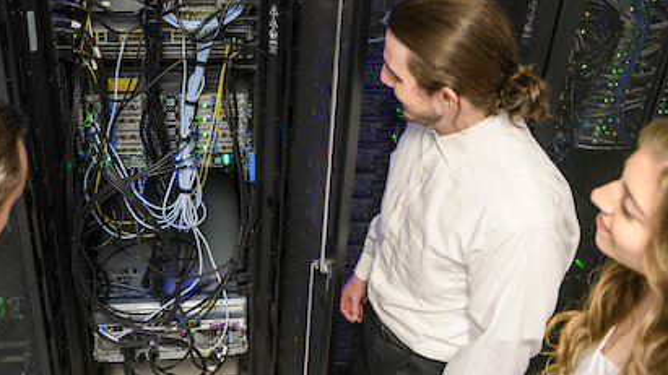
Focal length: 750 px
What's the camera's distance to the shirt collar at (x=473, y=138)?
~124.4 cm.
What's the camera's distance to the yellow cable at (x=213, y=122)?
~179.3 cm.
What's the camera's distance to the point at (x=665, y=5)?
~154.6 cm.
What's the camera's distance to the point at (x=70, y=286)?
~181.3 cm.
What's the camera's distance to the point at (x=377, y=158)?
~159.4 cm.
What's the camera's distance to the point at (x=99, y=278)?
~190.8 cm.
